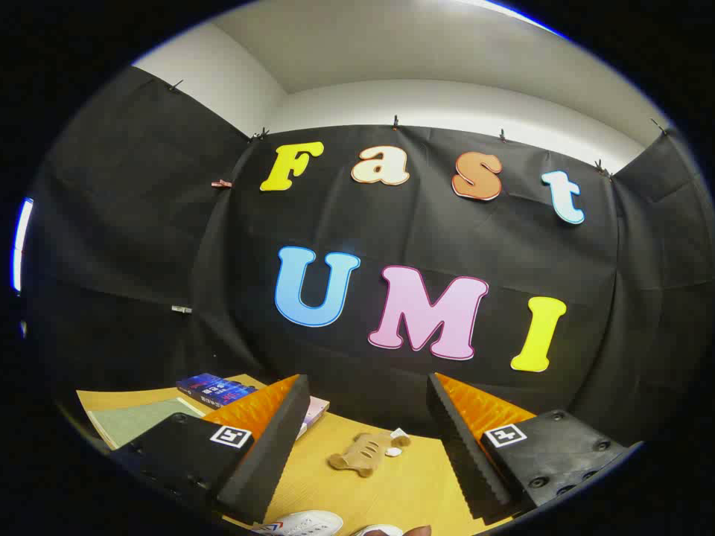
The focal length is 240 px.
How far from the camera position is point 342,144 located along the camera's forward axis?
1.030 metres

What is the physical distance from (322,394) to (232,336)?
51.0 cm

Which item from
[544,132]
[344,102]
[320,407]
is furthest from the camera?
[344,102]

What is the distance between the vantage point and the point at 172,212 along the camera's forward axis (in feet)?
2.941

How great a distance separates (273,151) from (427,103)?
906mm

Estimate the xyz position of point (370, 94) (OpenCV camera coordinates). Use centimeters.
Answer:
(5.5, -125.8, 115.5)

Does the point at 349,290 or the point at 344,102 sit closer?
the point at 349,290

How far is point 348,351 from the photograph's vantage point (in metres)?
0.804

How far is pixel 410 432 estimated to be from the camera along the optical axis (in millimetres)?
667

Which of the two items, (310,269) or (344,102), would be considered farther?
(344,102)

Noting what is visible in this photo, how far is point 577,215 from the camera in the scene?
0.645m

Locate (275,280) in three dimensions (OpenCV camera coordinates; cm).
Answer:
(-33.6, 5.5, 95.7)

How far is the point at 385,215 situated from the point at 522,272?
1.777ft

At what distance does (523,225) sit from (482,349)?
1.701 ft

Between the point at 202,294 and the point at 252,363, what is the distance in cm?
46.1

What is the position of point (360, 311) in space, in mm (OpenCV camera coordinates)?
(10, 170, 822)

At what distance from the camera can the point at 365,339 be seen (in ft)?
2.613

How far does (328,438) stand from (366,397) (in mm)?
253

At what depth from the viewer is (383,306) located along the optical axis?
2.631 ft

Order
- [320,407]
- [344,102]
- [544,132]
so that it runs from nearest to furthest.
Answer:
1. [320,407]
2. [544,132]
3. [344,102]

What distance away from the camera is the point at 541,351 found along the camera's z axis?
24.00 inches

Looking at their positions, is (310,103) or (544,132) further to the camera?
(310,103)

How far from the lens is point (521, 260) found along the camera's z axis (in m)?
0.698
